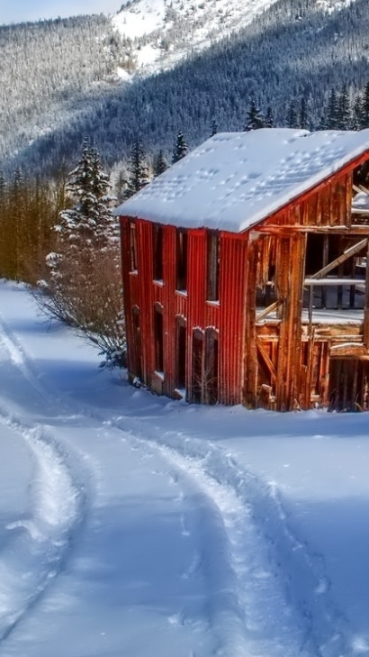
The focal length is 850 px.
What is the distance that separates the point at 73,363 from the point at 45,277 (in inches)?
1073

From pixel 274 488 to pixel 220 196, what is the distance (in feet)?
41.1

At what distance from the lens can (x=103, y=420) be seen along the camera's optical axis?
21.1m

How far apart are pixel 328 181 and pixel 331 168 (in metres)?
0.41

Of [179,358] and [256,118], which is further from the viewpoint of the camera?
[256,118]

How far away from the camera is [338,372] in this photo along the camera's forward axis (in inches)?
940

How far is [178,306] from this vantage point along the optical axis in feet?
80.4

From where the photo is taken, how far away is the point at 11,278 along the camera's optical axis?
7982cm

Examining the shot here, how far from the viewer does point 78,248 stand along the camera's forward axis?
153 ft

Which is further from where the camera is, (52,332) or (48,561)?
(52,332)

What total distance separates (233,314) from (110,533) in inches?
432

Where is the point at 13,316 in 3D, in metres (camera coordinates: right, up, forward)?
(-10.24, 0.75, 51.41)

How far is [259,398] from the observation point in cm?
2084

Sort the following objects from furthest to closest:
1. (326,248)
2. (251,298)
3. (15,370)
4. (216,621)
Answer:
(15,370), (326,248), (251,298), (216,621)

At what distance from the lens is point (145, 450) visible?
15983 mm

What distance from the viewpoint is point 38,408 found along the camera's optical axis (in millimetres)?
23789

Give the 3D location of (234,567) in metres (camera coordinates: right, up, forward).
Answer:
(0.52, -2.43, 8.95)

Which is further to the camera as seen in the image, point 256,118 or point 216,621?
point 256,118

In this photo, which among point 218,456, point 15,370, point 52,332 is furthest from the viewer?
point 52,332

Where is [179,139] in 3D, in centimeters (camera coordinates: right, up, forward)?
(-41, 1500, 6629)

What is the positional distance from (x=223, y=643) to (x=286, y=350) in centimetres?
1424

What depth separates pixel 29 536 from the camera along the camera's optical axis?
1023cm

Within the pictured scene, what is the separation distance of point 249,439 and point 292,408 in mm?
5139
